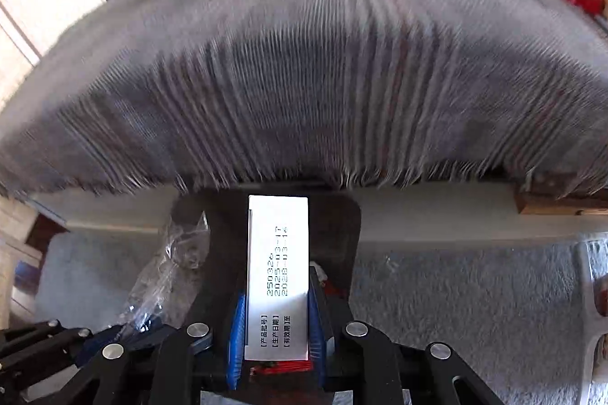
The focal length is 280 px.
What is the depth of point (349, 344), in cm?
7.1
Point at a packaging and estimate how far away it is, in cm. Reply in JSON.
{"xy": [277, 279], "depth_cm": 10.4}
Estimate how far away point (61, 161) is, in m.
0.244
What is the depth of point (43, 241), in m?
0.622
